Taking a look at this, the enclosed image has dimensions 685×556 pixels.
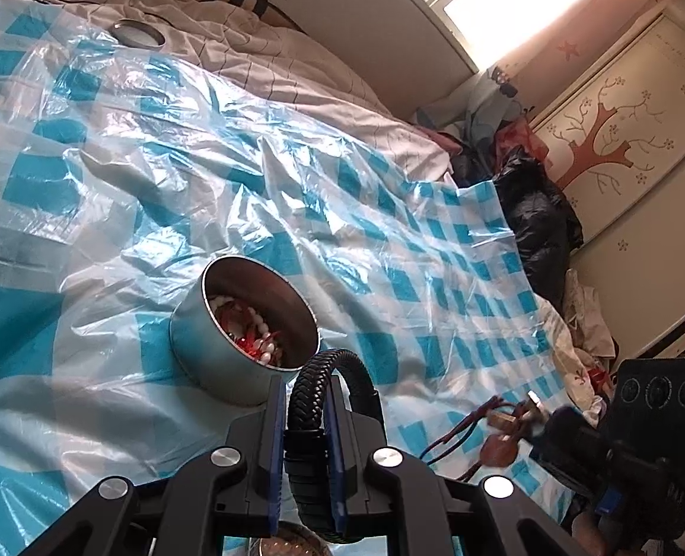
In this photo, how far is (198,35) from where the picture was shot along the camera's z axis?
55.4cm

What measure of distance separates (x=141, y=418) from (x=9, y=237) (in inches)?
5.22

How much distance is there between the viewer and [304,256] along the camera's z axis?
0.374 m

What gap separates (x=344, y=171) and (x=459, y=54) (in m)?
0.992

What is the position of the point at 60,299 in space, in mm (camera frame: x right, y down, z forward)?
(-161, 11, 164)

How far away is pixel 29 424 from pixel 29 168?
0.546 feet

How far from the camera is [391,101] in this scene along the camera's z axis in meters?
1.262

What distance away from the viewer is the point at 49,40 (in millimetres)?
273

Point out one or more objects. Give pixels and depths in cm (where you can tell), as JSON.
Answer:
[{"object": "black bag", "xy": [533, 204], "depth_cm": 99.3}, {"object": "wardrobe", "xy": [659, 145]}, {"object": "round metal tin", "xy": [219, 347], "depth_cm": 20.3}, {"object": "black braided bracelet", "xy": [310, 394]}, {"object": "blue-and-white checked plastic sheet", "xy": [64, 175], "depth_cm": 19.4}]

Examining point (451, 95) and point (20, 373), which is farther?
point (451, 95)

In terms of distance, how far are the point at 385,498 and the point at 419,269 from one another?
53.2 centimetres

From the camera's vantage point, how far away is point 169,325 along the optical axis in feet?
0.748

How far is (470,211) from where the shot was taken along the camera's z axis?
0.955m

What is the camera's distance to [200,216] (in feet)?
1.034

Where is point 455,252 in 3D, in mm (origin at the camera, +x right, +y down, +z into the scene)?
(263, -61, 823)

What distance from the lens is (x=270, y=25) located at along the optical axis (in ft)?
2.675

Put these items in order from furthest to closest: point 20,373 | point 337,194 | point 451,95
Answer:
point 451,95
point 337,194
point 20,373

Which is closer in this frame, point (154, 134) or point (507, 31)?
point (154, 134)
